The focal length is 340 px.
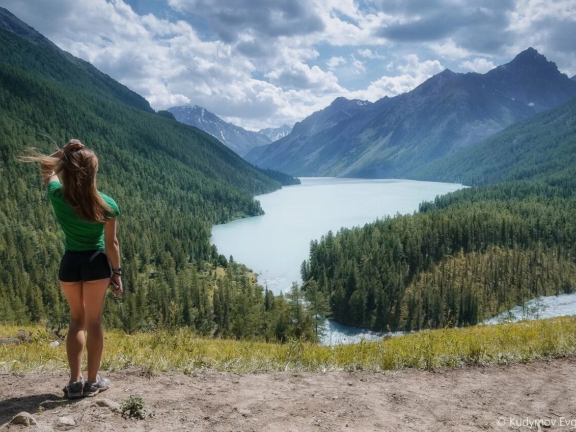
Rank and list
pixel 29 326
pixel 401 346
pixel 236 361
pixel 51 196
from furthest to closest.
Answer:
pixel 29 326, pixel 401 346, pixel 236 361, pixel 51 196

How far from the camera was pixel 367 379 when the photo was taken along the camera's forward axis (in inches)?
326

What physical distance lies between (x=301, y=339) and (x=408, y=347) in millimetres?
3186

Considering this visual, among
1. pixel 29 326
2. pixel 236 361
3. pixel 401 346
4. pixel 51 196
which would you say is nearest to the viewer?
pixel 51 196

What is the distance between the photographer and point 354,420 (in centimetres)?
623

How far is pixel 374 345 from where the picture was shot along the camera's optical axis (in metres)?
10.8

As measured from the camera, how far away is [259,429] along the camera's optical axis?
5.72 meters

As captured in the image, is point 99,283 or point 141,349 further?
point 141,349

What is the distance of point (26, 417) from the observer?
5161 millimetres

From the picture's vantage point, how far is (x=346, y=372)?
8.67 m

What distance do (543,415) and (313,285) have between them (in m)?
73.7

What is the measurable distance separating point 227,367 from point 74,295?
4.01 meters

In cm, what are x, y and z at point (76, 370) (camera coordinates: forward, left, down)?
(620, 388, 282)

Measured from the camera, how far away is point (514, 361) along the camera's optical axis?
931 cm

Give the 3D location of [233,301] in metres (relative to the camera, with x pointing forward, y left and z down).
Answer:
(74.31, 11.87, 18.53)

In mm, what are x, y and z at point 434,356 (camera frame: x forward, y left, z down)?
(9237, -3872, 3737)

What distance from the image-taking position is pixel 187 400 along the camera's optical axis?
6525 millimetres

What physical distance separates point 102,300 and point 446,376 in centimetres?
801

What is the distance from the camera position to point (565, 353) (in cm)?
963

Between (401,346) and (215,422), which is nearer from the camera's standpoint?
(215,422)

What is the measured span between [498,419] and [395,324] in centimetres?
7943

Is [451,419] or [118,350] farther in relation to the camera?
[118,350]

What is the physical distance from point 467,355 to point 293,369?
4.75 meters
